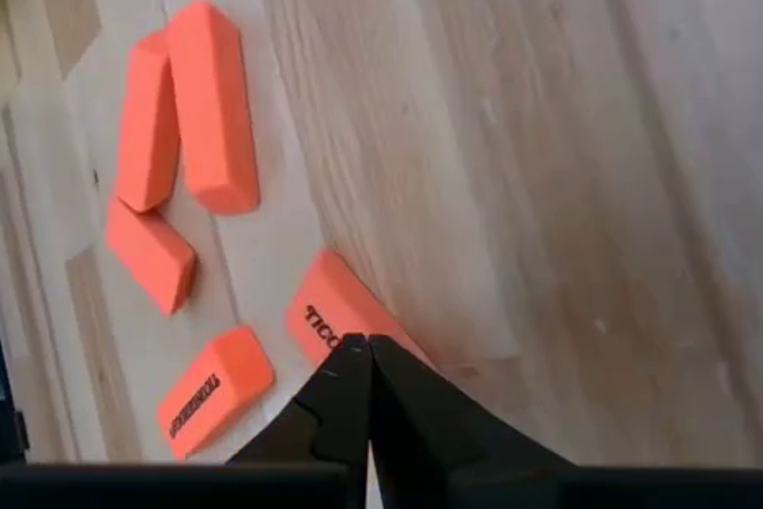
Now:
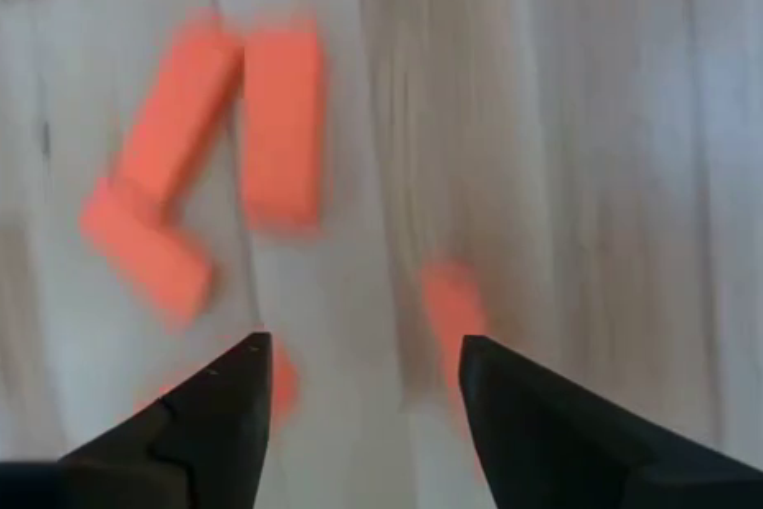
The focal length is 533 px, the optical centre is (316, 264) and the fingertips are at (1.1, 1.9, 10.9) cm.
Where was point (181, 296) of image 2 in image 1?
[166, 289]
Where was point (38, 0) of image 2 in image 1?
[78, 67]
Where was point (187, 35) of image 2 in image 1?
[136, 50]
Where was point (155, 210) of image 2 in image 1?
[143, 216]
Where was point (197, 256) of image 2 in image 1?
[174, 252]
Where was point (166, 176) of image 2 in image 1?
[145, 182]
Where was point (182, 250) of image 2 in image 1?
[164, 248]
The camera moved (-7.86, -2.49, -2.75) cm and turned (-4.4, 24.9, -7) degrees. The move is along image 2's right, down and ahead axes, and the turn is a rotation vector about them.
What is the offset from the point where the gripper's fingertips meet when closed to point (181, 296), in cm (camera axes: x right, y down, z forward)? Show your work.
Same point in image 1: (166, 289)
Lens distortion: small
With the camera's turn undone = (166, 289) rotated by (4.4, -24.9, 7) degrees = (-141, 208)
Disparity in x = -141 - 181 = -322 px
Pixels from centre = -141 - 316 = -457 px
Depth = (focal length * move right - pixels from centre * move ahead) / disparity = (533 * (-7.86) - (-457) * (-2.75)) / (-322) = (-4189.38 - 1256.75) / (-322) = -5446.13 / (-322) = 16.9 cm
Right of the camera = (x - centre x) * depth / focal length = (181 - 316) * 16.9 / 533 = -4.3 cm
Down from the camera = (y - centre y) * depth / focal length = (296 - 264) * 16.9 / 533 = 1.0 cm
Offset = (right, down, depth) - fingertips = (-4.3, 1.0, 16.9) - (1.1, 1.9, 10.9) = (-5.4, -0.9, 6.0) cm
If I closed now, would that point be between the fingertips? no
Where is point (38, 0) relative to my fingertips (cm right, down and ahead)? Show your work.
Same point in image 1: (78, 67)
Lens distortion: small
With the camera's turn undone = (78, 67) rotated by (4.4, -24.9, 7) degrees = (-270, -127)
Disparity in x = -270 - 38 = -308 px
Pixels from centre = -270 - 316 = -586 px
Depth = (focal length * move right - pixels from centre * move ahead) / disparity = (533 * (-7.86) - (-586) * (-2.75)) / (-308) = (-4189.38 - 1611.5) / (-308) = -5800.88 / (-308) = 18.8 cm
Right of the camera = (x - centre x) * depth / focal length = (38 - 316) * 18.8 / 533 = -9.8 cm
Down from the camera = (y - centre y) * depth / focal length = (0 - 264) * 18.8 / 533 = -9.3 cm
Offset = (right, down, depth) - fingertips = (-9.8, -9.3, 18.8) - (1.1, 1.9, 10.9) = (-10.9, -11.2, 7.9) cm
If I closed now, would that point be between the fingertips? no
